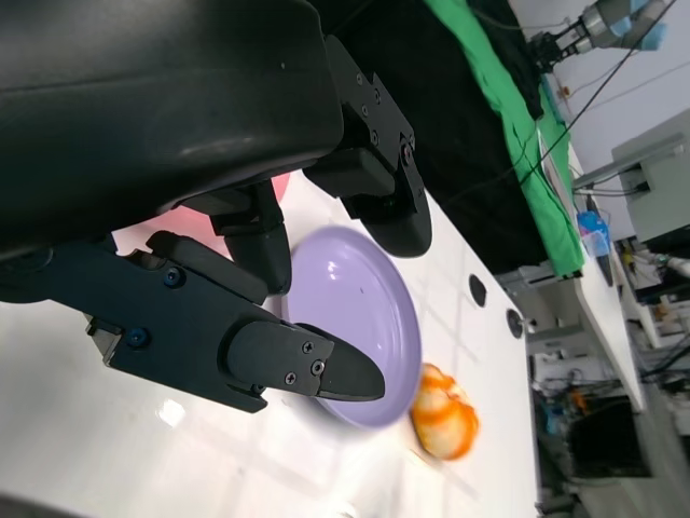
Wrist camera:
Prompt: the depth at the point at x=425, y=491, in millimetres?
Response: 450

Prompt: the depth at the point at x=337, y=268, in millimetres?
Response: 446

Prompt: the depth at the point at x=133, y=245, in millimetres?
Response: 293

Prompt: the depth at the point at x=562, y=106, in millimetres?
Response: 1588

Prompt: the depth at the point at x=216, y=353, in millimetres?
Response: 95

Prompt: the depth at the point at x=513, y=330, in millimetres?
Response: 807

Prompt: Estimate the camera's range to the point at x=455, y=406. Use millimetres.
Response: 468

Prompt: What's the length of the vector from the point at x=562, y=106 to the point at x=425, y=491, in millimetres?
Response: 1572

